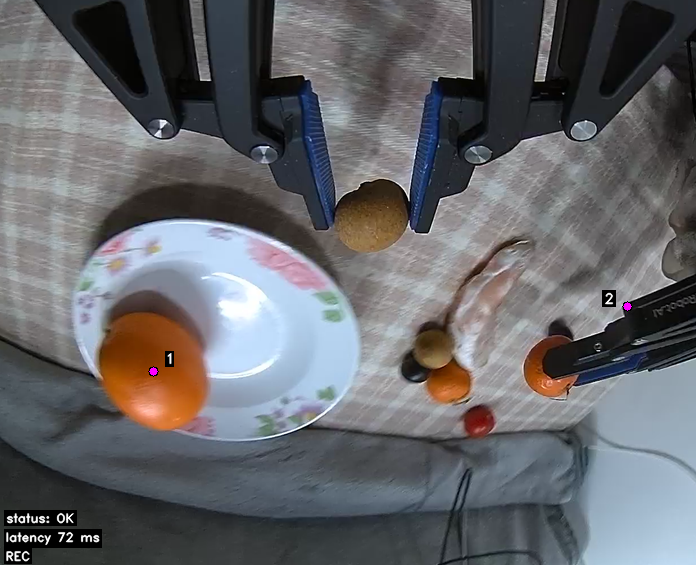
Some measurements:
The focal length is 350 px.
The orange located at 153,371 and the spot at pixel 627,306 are 23 cm apart.
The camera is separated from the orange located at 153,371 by 16 cm.
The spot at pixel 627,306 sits 12 cm from the camera.
